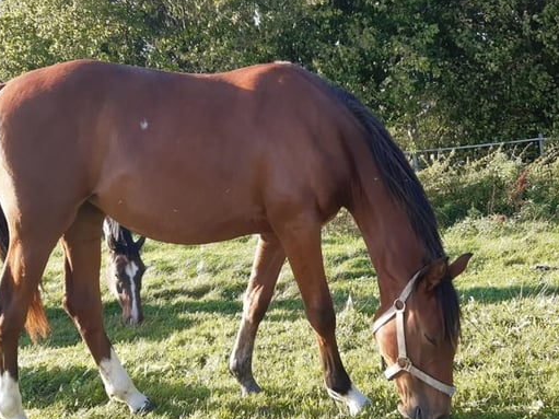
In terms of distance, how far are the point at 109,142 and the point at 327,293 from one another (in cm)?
145

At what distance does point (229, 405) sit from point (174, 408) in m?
0.32

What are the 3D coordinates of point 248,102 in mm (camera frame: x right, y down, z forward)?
(-168, -587, 3015)

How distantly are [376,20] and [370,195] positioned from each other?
11.9 metres

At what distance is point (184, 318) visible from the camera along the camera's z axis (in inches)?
209

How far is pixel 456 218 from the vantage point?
8.96 metres

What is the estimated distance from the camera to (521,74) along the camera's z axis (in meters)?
13.5

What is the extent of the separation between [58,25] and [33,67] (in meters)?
2.03

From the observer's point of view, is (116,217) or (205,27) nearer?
(116,217)

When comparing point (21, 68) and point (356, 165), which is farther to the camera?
point (21, 68)

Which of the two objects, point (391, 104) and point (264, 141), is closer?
point (264, 141)

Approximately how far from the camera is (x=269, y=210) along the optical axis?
2938mm

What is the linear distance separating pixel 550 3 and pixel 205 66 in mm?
8277

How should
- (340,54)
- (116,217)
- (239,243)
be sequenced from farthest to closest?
1. (340,54)
2. (239,243)
3. (116,217)

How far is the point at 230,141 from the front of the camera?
2.94m

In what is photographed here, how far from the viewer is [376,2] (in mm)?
13312

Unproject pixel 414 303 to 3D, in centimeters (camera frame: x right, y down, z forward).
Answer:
(66, 46, 271)

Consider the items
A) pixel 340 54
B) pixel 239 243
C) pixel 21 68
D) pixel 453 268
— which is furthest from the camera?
pixel 21 68

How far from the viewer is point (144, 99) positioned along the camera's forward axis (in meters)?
3.07

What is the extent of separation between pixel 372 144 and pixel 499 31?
40.7 ft

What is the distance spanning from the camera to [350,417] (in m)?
2.92

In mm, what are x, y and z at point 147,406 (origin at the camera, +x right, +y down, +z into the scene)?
(-761, 1132, 3190)

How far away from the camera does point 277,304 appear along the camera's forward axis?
5441 mm
